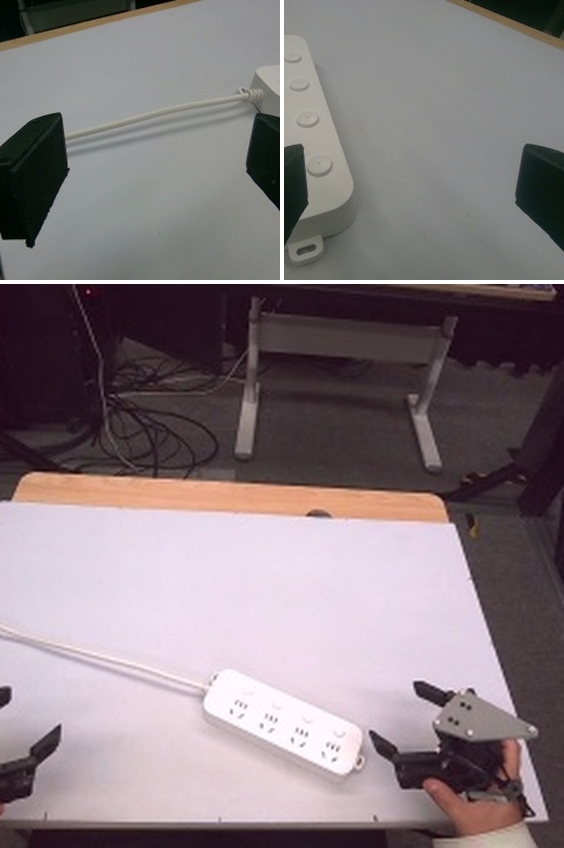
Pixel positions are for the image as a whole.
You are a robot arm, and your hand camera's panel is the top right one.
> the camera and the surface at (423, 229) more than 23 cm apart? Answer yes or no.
No
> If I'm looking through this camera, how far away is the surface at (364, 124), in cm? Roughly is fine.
Roughly 22 cm from the viewpoint.
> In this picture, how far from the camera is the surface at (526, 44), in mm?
Around 412 mm.
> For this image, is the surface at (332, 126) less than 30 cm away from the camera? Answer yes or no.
Yes
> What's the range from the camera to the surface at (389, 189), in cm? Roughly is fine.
Somewhere near 18 cm.
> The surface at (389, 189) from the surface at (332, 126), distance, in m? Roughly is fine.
Around 0.06 m, point to point.
